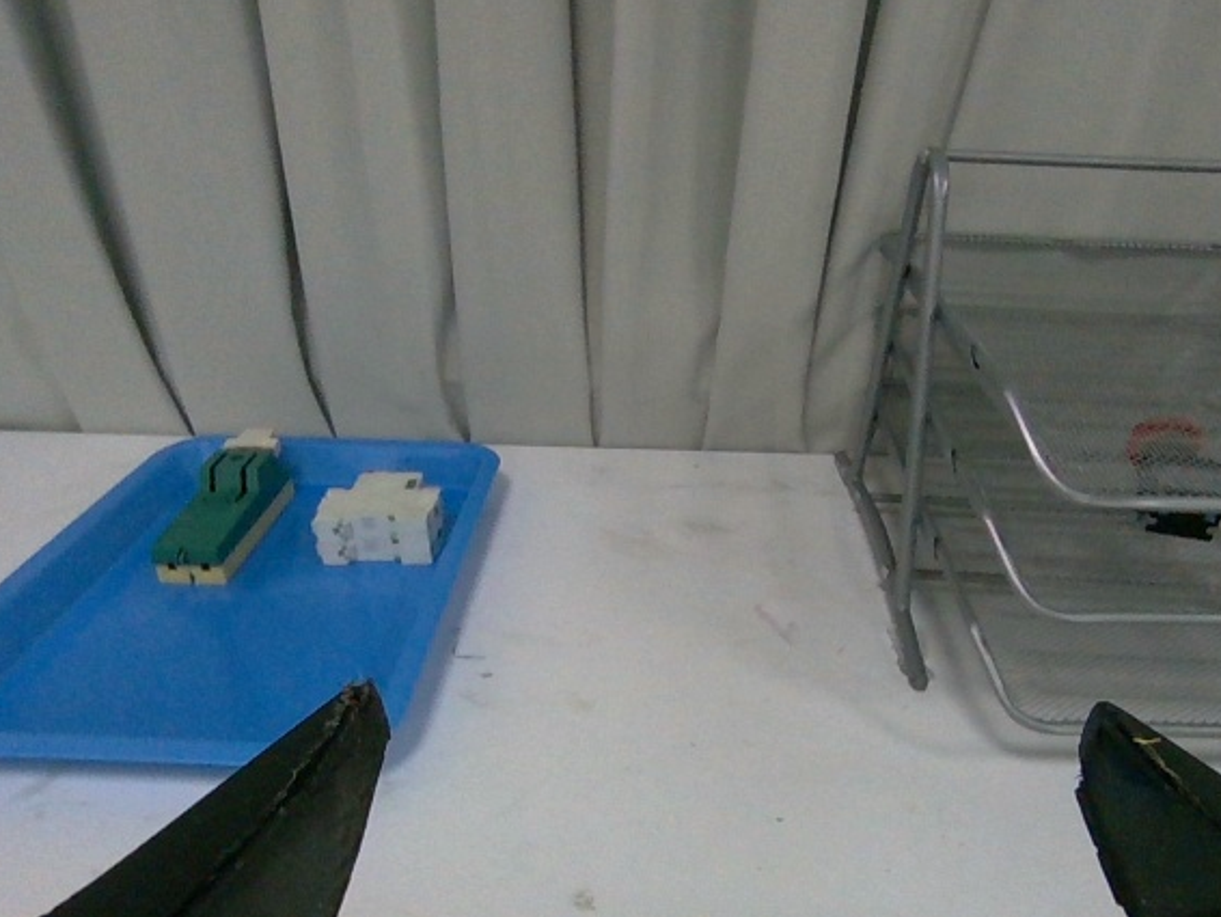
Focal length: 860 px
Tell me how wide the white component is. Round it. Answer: Around 0.08 m across.
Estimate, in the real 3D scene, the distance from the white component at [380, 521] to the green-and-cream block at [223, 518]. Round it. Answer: Approximately 0.11 m.
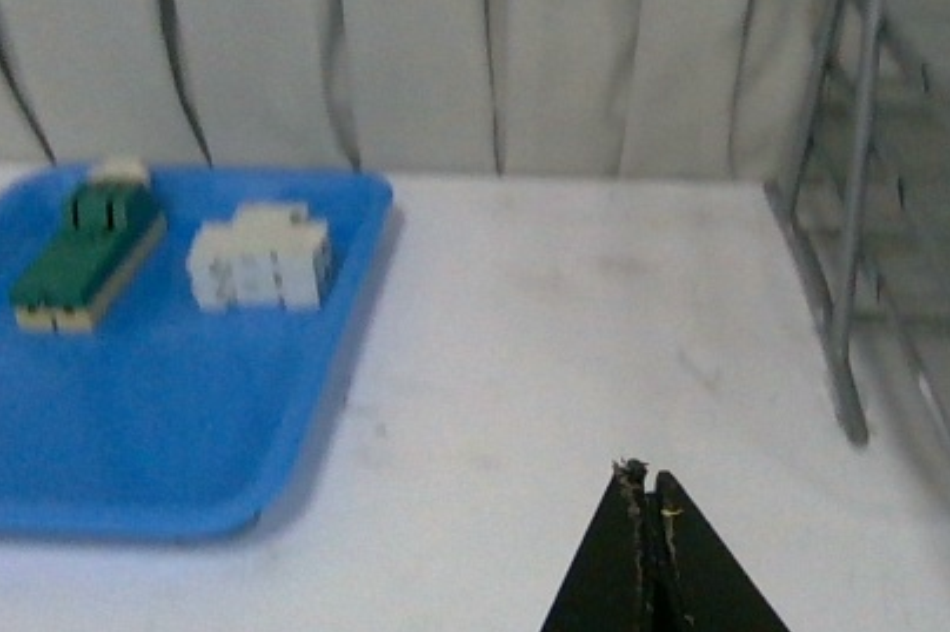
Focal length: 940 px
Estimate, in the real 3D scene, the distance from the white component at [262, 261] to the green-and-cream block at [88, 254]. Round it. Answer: Approximately 0.11 m.
